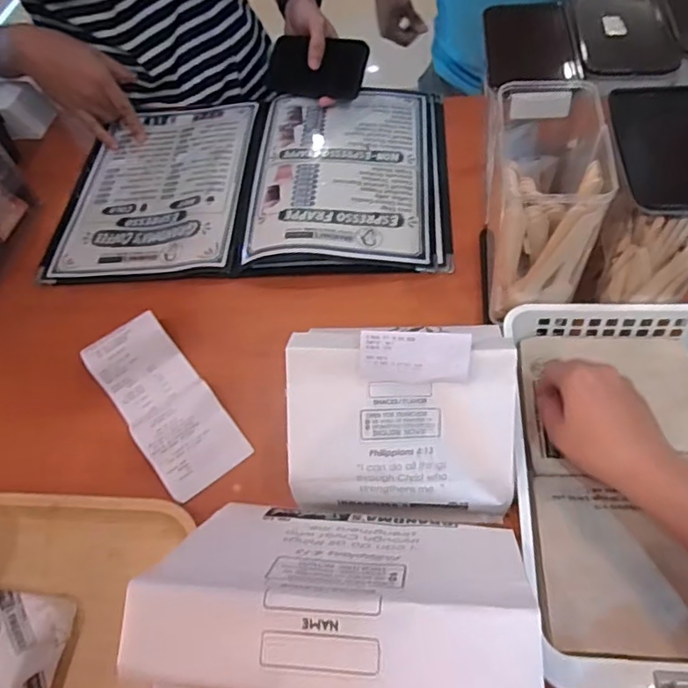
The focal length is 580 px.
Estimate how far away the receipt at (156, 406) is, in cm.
55.3
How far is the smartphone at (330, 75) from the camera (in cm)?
76.5
